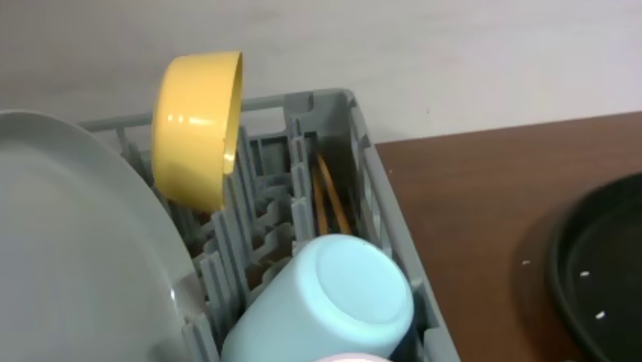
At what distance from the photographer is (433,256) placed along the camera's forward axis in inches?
15.84

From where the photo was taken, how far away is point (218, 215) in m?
0.316

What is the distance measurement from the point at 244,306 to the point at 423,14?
39.1 cm

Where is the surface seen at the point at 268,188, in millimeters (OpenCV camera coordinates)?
(-54, 8, 508)

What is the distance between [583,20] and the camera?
57.2cm

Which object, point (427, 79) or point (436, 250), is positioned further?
point (427, 79)

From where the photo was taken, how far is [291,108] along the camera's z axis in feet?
1.677

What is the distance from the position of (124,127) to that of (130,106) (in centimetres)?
9.8

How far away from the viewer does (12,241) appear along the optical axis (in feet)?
0.667

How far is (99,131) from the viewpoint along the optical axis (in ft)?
1.673

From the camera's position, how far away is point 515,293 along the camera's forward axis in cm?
35.3

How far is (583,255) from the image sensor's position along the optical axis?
0.375 m

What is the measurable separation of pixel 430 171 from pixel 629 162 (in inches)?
7.87

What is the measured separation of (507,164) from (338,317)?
0.404 meters

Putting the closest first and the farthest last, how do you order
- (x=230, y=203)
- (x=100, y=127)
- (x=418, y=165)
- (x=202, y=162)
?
(x=202, y=162) < (x=230, y=203) < (x=100, y=127) < (x=418, y=165)

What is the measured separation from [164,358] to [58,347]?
0.073 metres

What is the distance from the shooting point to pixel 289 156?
52.3cm

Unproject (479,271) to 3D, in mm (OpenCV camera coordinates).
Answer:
(123, 71, 380)

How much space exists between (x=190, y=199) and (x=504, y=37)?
0.429 metres

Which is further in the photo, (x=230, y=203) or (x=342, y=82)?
(x=342, y=82)

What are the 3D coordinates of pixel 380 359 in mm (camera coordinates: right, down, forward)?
(22, 65, 175)

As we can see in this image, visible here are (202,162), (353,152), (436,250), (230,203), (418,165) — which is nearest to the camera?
(202,162)

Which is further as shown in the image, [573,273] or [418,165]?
[418,165]
